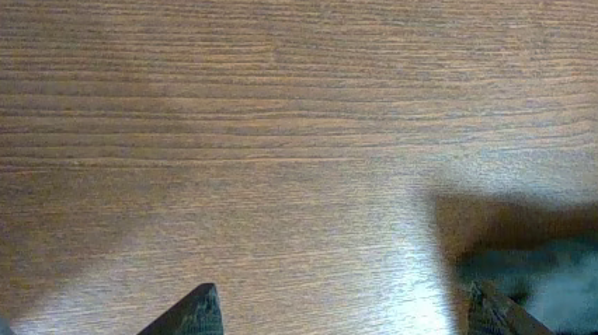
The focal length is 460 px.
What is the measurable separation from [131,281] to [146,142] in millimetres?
74

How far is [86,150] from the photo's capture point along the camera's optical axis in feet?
0.764

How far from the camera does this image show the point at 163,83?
0.757 feet

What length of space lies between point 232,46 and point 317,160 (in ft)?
0.242

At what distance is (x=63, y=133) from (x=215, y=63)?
7.9 centimetres

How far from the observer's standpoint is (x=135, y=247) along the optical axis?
24.6 cm

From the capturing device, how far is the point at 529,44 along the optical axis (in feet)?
0.818

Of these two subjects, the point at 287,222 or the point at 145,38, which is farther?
the point at 287,222

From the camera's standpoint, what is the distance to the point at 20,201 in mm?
234

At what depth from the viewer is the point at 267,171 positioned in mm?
246

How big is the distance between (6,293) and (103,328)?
1.91 inches

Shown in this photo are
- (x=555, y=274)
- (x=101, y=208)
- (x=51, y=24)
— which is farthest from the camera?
(x=555, y=274)

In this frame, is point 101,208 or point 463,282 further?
point 463,282

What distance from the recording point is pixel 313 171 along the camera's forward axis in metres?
0.249

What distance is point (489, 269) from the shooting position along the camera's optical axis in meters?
0.268

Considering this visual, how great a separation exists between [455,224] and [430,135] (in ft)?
0.190

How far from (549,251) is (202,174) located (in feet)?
0.699

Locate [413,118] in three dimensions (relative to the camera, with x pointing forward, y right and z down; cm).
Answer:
(25.0, 6.4, -2.8)

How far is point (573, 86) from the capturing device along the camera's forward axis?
0.258 metres

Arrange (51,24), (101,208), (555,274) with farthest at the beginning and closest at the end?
(555,274)
(101,208)
(51,24)

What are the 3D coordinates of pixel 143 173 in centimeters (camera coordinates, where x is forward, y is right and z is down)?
(23.9, -7.7, 0.2)

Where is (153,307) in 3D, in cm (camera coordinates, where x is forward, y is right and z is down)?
(25.4, -7.6, 7.4)

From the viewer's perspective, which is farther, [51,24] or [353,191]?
[353,191]
